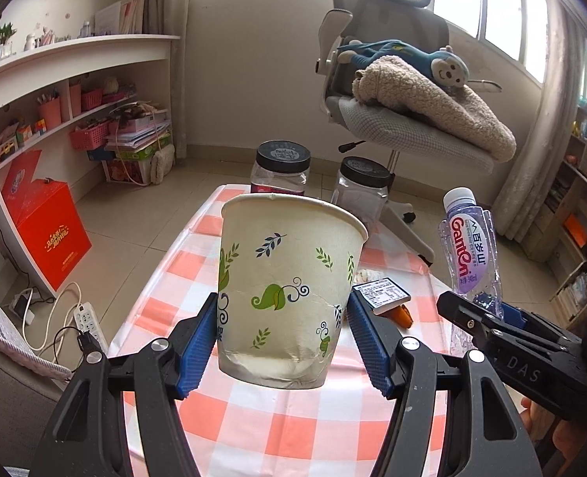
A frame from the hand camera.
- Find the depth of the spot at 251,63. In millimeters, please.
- About 950 mm
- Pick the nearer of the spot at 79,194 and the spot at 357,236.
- The spot at 357,236
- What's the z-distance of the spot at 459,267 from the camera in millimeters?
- About 146 mm
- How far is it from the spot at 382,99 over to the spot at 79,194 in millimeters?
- About 1423 mm
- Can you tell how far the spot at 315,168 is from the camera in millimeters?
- About 1308 mm
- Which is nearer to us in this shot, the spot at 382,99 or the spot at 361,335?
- The spot at 361,335
